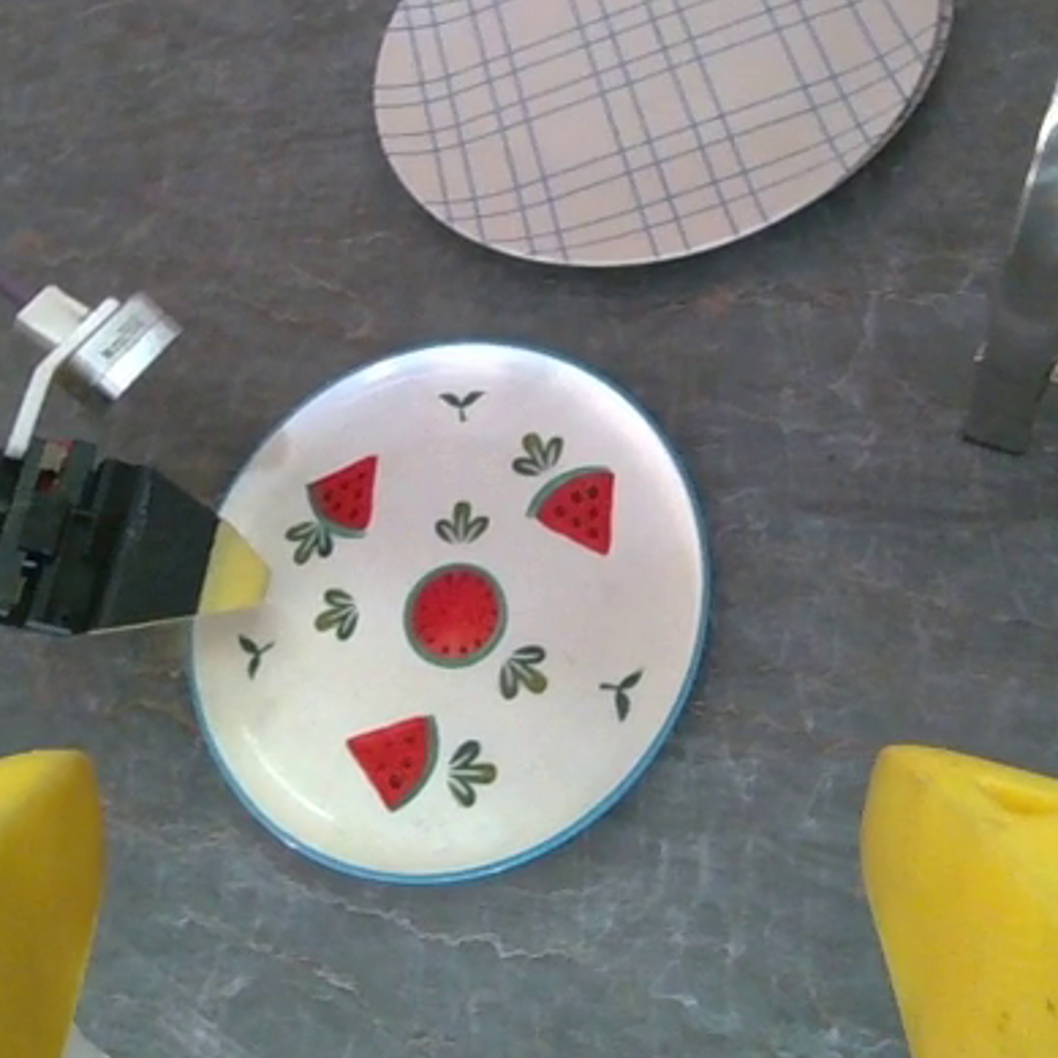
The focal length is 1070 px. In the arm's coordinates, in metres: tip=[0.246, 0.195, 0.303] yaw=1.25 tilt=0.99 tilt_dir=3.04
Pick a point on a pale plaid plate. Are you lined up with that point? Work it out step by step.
Pale plaid plate: at (664, 42)
Going straight down, the gripper lands at: (770, 923)
Error right in the image ≈ 0.003 m
Error up in the image ≈ 0.358 m
Image right, in the arm's axes = (cos(yaw), sin(yaw)) = (cos(1.25), sin(1.25)) = (0.315, 0.949)
Image up, in the arm's axes = (-sin(yaw), cos(yaw)) = (-0.949, 0.315)
Move = error right · image right + error up · image up = 0.003 · (0.315, 0.949) + 0.358 · (-0.949, 0.315) = (-0.339, 0.116) m
New position = tip + move = (0.246, 0.195) + (-0.339, 0.116) = (-0.093, 0.311) m
Distance to move = √((-0.339)² + 0.116²) = 0.358 m
Lined up (within 0.02 m)? 0.358 ≥ 0.02, so no
